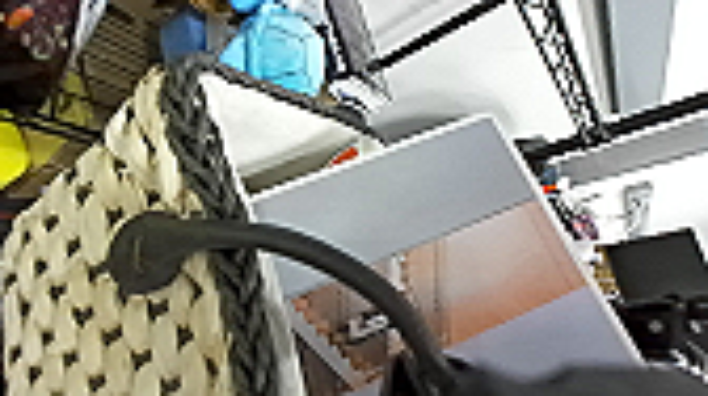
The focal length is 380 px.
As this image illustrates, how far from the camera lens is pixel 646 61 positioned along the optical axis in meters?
0.969

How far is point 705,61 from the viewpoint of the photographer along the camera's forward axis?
3.310 feet

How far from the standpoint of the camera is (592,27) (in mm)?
860
